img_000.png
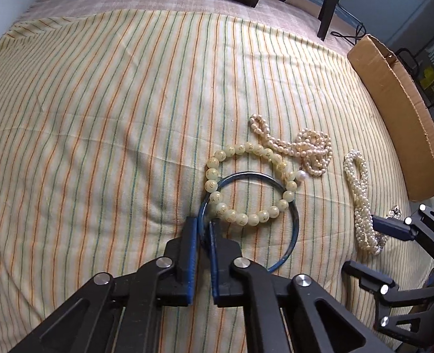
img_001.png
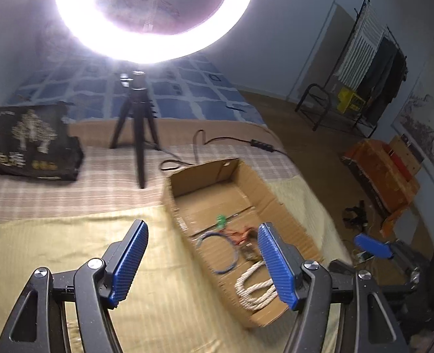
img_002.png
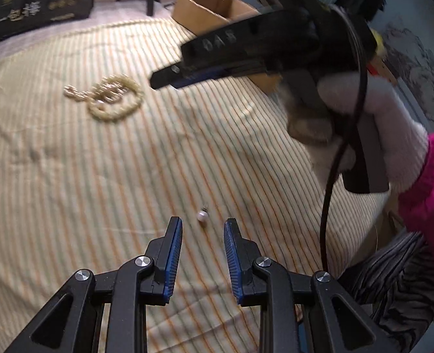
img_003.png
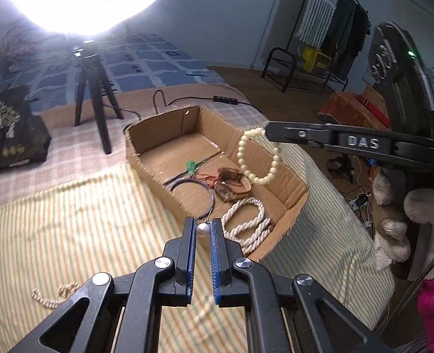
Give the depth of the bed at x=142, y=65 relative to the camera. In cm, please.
66.3
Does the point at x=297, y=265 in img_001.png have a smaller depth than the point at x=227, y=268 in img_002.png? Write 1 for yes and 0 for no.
1
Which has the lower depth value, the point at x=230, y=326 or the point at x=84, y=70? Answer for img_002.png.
point at x=230, y=326
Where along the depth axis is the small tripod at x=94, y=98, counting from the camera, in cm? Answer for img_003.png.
27.2
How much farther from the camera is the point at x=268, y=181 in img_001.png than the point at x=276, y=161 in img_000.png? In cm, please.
32.7
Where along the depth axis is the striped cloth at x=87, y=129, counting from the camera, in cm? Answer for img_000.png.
11.3
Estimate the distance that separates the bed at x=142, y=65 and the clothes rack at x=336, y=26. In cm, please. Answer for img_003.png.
208.6
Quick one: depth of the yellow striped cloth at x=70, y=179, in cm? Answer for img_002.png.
13.6
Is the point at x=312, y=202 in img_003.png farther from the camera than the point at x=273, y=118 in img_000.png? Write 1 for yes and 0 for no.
1
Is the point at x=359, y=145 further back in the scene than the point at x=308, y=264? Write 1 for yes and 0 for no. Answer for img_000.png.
1
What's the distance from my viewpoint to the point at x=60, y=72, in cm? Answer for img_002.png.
16.6
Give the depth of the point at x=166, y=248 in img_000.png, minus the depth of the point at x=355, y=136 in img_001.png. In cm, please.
-212.7
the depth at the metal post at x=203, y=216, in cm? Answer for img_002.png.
16.7
